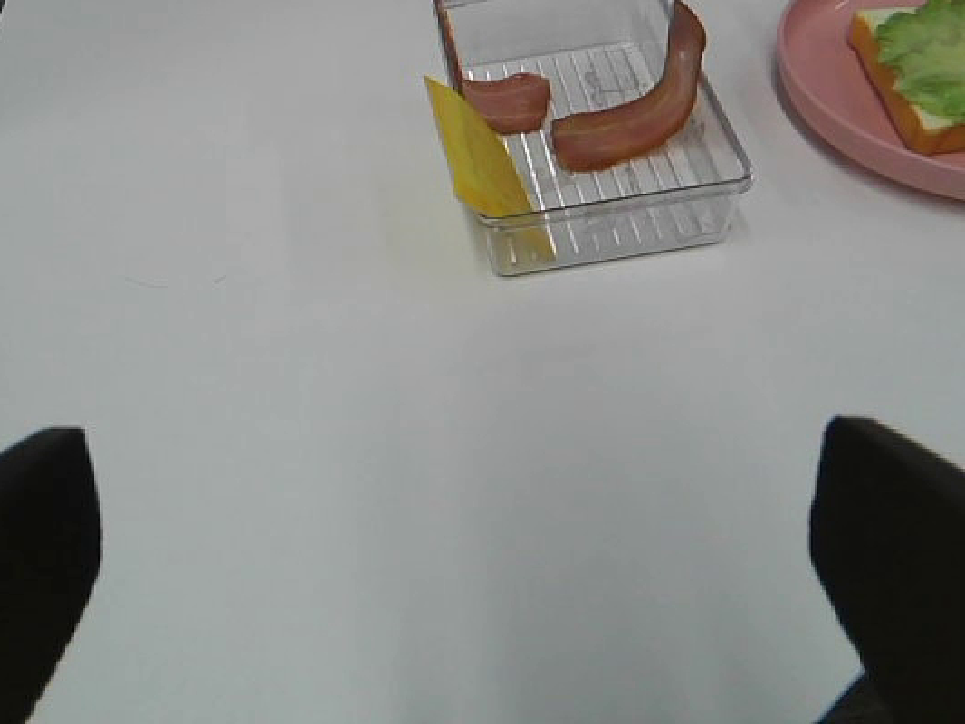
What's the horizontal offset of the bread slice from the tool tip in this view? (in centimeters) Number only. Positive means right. +24.7
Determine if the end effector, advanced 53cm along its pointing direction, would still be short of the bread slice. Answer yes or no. no
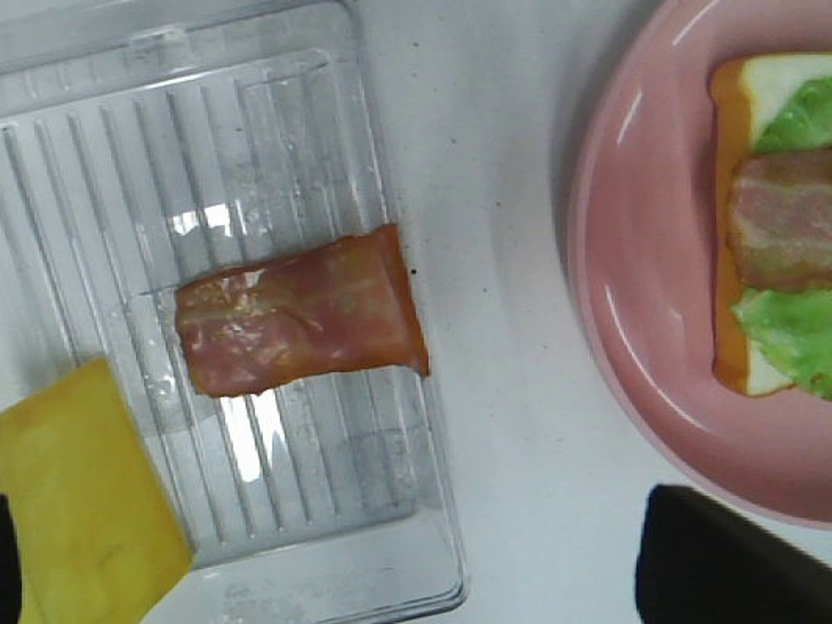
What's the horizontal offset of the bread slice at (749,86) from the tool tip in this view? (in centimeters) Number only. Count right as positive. +13.1
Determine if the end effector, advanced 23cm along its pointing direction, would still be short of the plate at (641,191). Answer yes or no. no
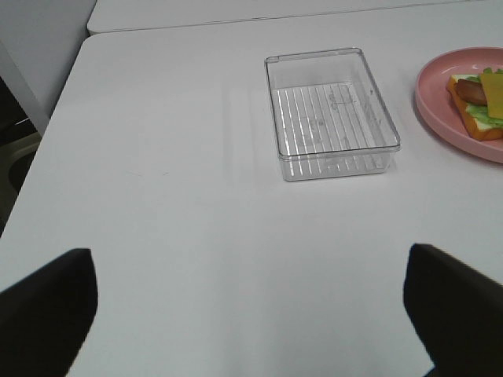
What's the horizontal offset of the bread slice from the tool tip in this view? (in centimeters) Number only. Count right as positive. +27.0
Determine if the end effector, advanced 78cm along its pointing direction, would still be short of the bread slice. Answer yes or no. no
